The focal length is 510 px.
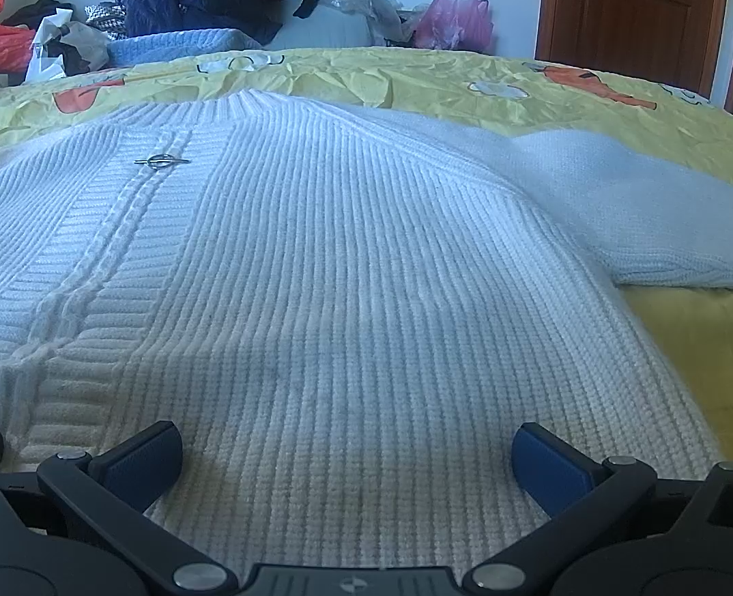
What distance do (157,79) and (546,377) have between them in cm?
55.1

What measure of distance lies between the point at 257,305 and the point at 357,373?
0.052m

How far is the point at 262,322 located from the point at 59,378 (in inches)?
2.97

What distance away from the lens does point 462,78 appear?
0.482 m

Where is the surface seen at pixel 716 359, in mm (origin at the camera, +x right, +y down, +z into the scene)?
(146, 24, 175)

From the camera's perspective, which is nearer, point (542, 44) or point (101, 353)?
point (101, 353)

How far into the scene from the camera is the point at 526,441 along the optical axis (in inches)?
4.85

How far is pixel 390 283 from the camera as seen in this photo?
0.195m

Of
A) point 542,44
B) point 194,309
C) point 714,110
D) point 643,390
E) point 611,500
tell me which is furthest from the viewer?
point 542,44

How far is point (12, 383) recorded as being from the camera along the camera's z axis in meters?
0.145

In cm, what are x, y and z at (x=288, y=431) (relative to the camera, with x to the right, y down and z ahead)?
(-2.2, 3.8, 14.1)

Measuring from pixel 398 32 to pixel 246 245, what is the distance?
1.790 meters

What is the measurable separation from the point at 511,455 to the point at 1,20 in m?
2.917

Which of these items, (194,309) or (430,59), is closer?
(194,309)

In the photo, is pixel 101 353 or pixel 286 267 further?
pixel 286 267

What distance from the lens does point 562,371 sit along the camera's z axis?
6.06 inches

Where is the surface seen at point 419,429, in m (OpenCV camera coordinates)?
(0.015, 0.037, 0.143)

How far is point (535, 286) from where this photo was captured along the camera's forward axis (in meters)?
0.188

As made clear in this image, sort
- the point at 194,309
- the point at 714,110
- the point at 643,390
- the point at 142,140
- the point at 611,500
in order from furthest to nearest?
the point at 714,110
the point at 142,140
the point at 194,309
the point at 643,390
the point at 611,500

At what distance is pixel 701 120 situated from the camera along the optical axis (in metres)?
0.450

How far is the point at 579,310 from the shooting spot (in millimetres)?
171

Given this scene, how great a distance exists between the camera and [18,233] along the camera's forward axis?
0.761 ft

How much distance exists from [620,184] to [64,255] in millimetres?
298
